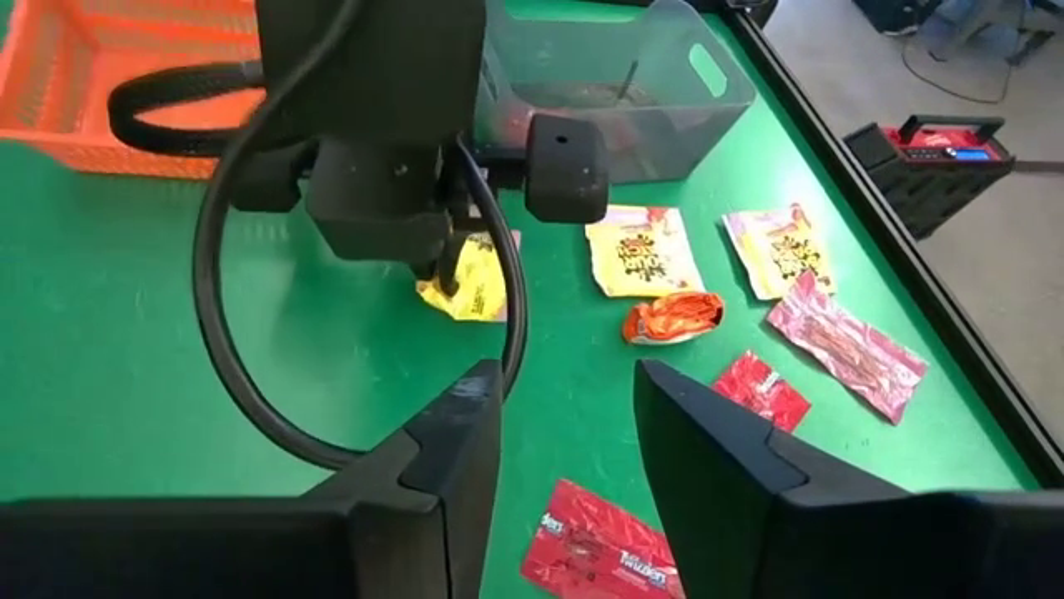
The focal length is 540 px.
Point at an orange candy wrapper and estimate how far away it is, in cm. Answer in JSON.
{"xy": [667, 321], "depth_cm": 34.6}
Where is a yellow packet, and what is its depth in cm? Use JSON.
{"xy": [644, 267], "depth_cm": 37.9}
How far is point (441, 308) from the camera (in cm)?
32.8
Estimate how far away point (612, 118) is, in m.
0.36
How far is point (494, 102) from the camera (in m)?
0.37
